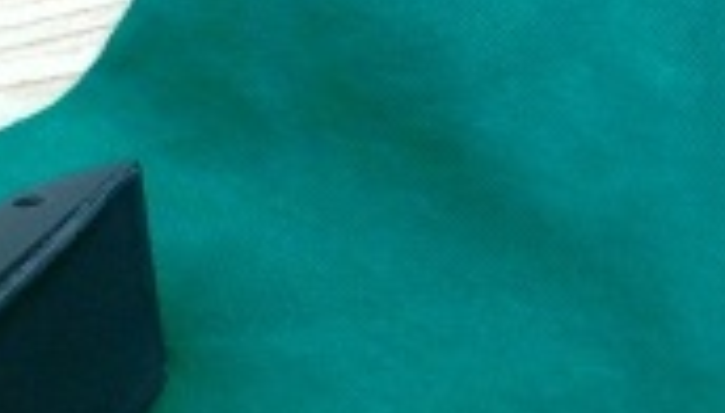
- From where this photo was taken, how far away is the spot at pixel (318, 61)? Measure in metres. Tell me briefly.
- Around 0.092 m.
- Work out how far the spot at pixel (242, 111) is from the spot at pixel (495, 14). Measure in metres. Tell me briefly.
- approx 0.028 m
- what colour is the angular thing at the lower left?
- dark navy, almost black
- Report the point-to-point distance between the point at (474, 204) and the spot at pixel (461, 381). Measure in metres. Tell me briefly.
- roughly 0.017 m
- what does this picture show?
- a close view of a teal fabric-like surface with part of a dark angular object at the lower left and a pale lined surface in the top left corner.
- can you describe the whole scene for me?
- a teal green, fabric-like material fills most of the view, with soft darker shadows across it. a dark, hard-edged object with a small hole in its top pokes in at the lower left. a bit of a pale surface with thin lines shows in the top left corner.
